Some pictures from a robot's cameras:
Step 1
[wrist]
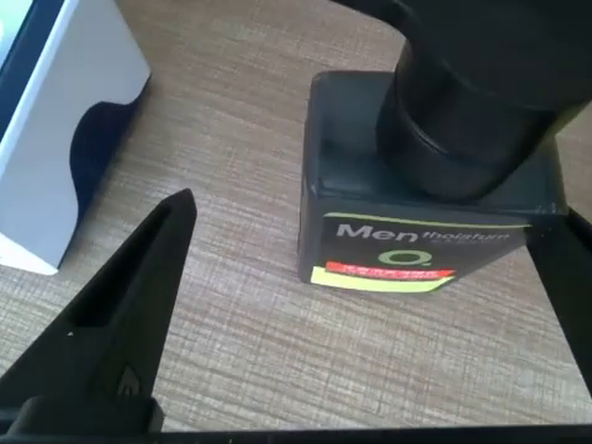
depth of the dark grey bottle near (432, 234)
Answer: 0.092 metres.
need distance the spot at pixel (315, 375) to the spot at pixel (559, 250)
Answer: 0.109 metres.
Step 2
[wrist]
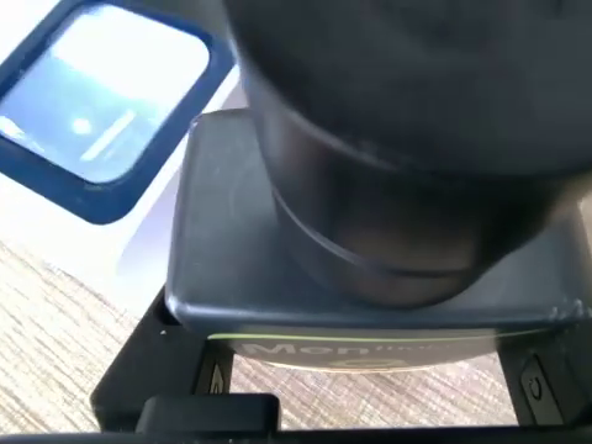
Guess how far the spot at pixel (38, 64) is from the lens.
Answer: 0.159 metres.
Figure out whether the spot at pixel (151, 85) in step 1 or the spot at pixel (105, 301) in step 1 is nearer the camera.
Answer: The spot at pixel (105, 301) in step 1.
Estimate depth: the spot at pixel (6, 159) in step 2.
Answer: 0.142 metres.
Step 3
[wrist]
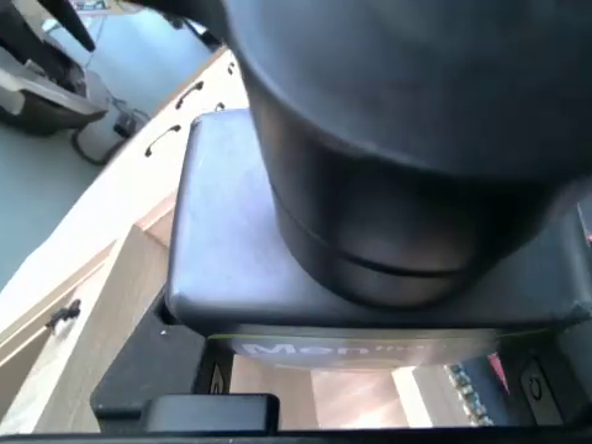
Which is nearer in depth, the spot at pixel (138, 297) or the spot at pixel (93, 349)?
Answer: The spot at pixel (93, 349).
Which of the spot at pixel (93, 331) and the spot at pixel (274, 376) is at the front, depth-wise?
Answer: The spot at pixel (93, 331).
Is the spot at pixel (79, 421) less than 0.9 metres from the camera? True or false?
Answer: True.
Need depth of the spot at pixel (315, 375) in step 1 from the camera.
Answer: 0.168 metres.
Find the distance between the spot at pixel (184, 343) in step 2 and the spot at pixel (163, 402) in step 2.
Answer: 0.014 metres.
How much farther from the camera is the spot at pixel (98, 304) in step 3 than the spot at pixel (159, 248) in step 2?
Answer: 0.389 metres.
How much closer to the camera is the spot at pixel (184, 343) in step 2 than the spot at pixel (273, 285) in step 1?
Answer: 0.099 metres.
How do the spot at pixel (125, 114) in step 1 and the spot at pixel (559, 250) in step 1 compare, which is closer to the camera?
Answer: The spot at pixel (559, 250) in step 1.
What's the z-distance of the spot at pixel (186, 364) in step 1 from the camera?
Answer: 0.168 metres.
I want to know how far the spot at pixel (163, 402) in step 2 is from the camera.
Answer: 0.067 metres.
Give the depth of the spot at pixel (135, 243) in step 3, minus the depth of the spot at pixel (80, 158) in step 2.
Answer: 0.530 metres.
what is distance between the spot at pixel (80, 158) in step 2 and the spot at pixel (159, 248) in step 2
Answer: 0.040 metres.
